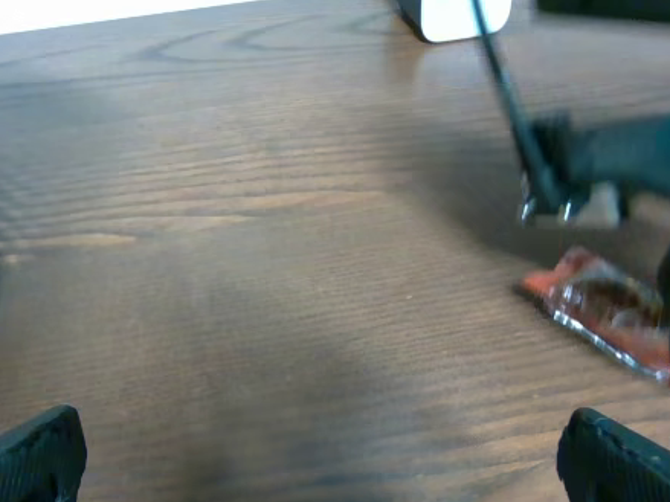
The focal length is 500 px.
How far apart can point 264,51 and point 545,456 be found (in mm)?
400

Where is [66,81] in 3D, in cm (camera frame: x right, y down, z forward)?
(-23.4, -14.8, 42.4)

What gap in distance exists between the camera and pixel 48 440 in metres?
0.084

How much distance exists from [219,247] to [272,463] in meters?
0.132

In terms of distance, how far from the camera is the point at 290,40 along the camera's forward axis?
47.7 centimetres

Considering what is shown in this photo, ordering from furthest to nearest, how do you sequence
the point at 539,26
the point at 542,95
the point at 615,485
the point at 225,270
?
1. the point at 539,26
2. the point at 542,95
3. the point at 225,270
4. the point at 615,485

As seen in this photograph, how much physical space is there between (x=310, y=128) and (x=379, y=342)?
19.1 cm

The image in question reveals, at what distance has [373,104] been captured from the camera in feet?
1.312

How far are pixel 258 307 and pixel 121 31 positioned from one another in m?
0.379

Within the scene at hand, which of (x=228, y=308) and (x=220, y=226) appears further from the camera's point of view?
(x=220, y=226)

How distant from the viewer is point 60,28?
19.51 inches

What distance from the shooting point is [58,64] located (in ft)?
1.453

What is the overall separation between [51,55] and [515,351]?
1.558 ft

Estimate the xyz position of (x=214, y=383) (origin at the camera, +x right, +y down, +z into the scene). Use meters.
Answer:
(-0.058, 0.063, 0.232)

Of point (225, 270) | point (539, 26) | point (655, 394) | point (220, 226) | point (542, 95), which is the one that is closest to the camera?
point (655, 394)

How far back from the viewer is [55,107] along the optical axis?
0.395 meters

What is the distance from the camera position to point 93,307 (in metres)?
0.261

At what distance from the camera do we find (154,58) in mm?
450

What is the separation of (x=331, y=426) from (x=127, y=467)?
0.089m

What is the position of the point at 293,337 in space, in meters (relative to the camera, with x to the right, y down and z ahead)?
(-0.021, 0.044, 0.251)

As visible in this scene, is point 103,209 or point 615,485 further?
point 103,209

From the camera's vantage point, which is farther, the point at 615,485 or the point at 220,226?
the point at 220,226

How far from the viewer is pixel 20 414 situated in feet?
0.720
